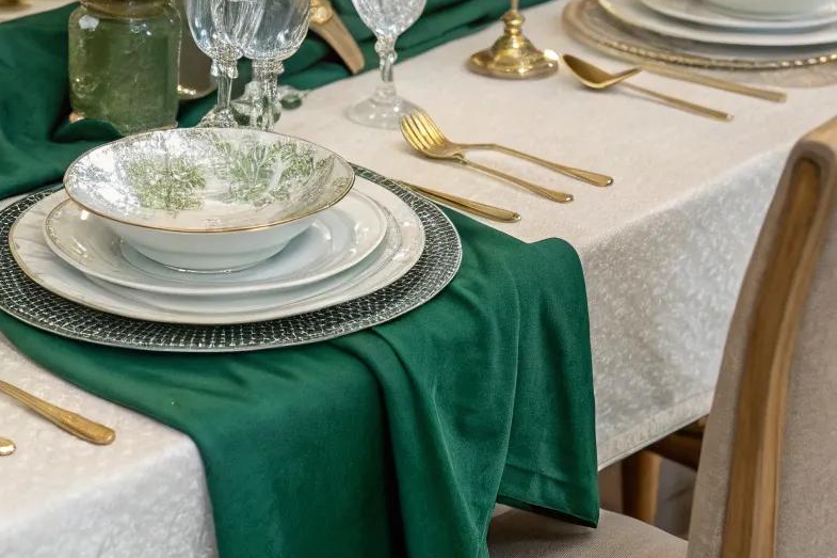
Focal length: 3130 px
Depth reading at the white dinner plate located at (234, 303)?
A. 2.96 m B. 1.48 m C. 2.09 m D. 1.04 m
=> C
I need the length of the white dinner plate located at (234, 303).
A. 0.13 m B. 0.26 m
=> B
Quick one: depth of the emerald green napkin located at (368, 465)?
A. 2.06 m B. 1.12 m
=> A
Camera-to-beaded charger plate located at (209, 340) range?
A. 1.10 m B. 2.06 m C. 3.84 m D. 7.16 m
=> B
